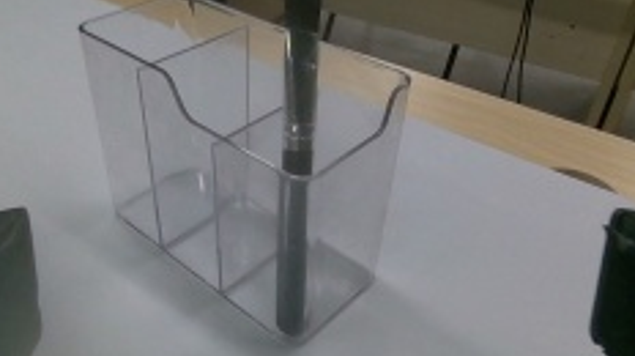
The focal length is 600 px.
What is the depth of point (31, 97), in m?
0.40
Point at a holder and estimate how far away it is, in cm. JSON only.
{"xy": [242, 157], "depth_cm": 20.1}
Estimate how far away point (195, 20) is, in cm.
27.7
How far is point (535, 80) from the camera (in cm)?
150.4
